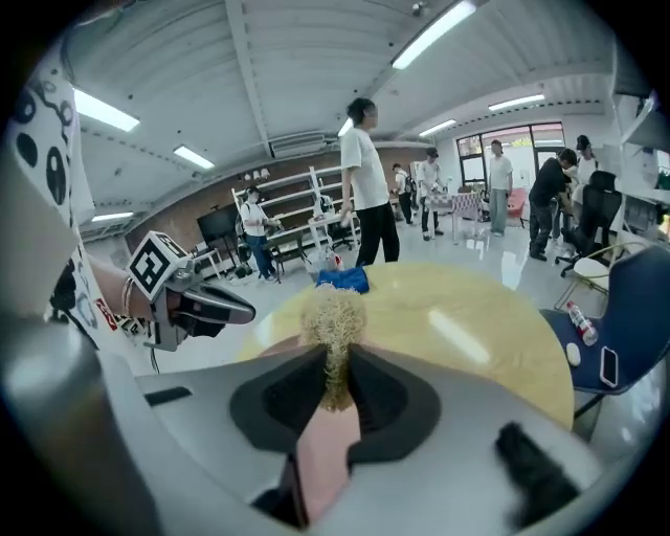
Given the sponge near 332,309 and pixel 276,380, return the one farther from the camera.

The sponge near 332,309

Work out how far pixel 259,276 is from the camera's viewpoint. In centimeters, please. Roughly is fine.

Roughly 299 centimeters

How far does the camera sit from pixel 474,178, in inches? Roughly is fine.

Roughly 155 inches

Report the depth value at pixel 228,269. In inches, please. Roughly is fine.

Roughly 153 inches

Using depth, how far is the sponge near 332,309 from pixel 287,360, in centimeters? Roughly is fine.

Roughly 5 centimeters

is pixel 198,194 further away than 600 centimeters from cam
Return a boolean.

False

